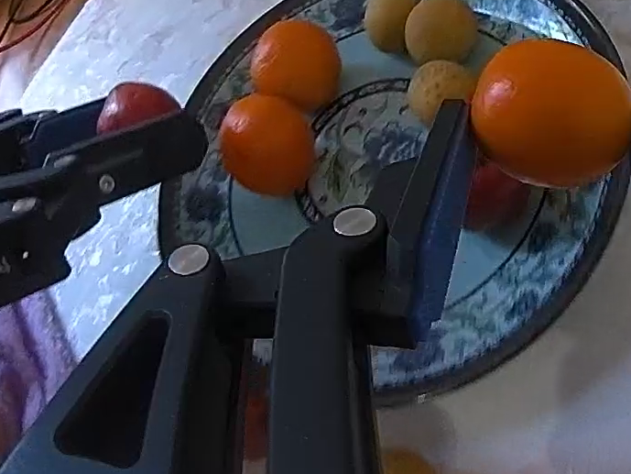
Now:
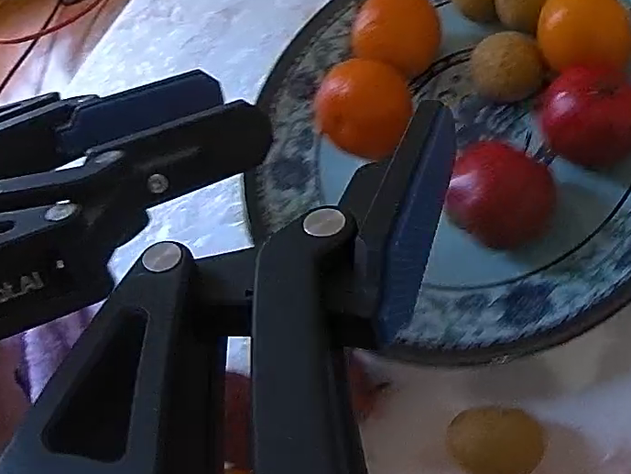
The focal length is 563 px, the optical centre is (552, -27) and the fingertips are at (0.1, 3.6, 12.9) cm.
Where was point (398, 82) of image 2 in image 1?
[296, 117]
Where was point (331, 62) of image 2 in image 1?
[243, 93]
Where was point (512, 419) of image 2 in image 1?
[403, 464]
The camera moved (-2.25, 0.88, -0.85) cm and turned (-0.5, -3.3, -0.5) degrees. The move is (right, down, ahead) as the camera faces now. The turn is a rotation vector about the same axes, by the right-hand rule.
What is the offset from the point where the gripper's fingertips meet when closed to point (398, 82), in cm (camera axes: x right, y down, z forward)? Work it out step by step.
In image 1: (296, 117)
Lens distortion: too large to triangulate
Depth by eye ≈ 17.9 cm
Right of the camera ≈ -5.1 cm
Down from the camera ≈ 3.6 cm
From the fingertips = (right, down, depth) − fingertips = (-5.1, 3.6, 17.9) − (0.1, 3.6, 12.9) = (-5.2, 0.0, 5.0) cm
Is that point where the fingertips would close? no
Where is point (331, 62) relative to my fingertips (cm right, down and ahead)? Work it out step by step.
In image 1: (243, 93)
Lens distortion: too large to triangulate
Depth by eye ≈ 22.0 cm
Right of the camera ≈ -9.2 cm
Down from the camera ≈ 3.7 cm
From the fingertips = (right, down, depth) − fingertips = (-9.2, 3.7, 22.0) − (0.1, 3.6, 12.9) = (-9.3, 0.1, 9.1) cm
Is that point where the fingertips would close? no
